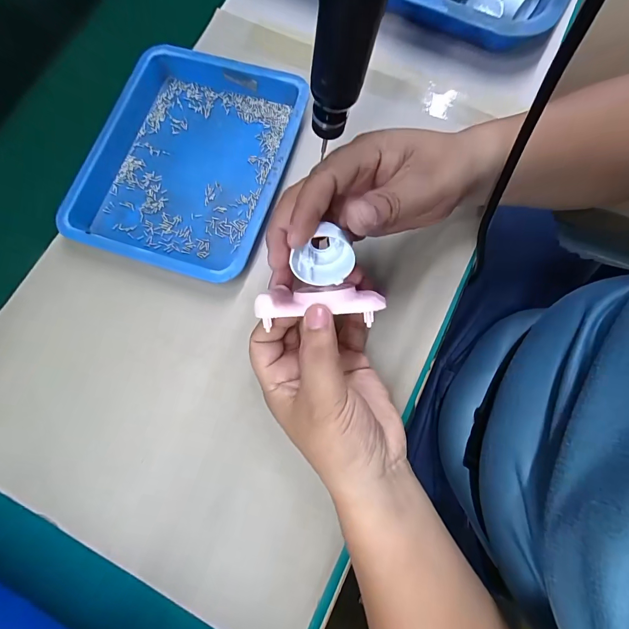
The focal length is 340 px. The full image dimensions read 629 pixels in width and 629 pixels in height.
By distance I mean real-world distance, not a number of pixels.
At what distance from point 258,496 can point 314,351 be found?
0.152m

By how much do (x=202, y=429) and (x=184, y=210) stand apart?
0.198 meters

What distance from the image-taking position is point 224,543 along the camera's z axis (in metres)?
0.253

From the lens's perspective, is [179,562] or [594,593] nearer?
[594,593]

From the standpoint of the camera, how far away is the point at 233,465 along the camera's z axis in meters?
0.270

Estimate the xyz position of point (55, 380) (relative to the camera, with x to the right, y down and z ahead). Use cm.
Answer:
(-22.3, 5.7, 28.9)

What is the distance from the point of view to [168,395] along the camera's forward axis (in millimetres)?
287

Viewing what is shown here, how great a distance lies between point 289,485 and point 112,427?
0.155 metres

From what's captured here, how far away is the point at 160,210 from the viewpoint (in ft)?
1.031

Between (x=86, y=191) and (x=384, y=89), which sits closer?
(x=86, y=191)

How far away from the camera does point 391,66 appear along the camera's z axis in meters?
0.348

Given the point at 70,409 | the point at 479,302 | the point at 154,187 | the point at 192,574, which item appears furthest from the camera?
the point at 479,302

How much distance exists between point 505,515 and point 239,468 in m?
0.206

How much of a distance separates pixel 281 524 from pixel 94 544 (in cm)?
14.2

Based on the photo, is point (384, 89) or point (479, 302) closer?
point (384, 89)

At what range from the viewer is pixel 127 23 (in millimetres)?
525

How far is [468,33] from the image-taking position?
1.136 feet

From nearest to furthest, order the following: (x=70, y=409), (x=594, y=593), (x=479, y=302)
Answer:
(x=594, y=593) < (x=70, y=409) < (x=479, y=302)

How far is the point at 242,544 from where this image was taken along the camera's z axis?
0.253 meters

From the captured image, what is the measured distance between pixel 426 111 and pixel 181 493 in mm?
418

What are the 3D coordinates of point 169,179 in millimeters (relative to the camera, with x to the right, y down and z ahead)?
(-138, -128, 320)

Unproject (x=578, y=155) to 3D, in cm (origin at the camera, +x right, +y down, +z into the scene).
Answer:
(19.2, -11.6, 24.4)

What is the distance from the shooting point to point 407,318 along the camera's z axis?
0.298 m
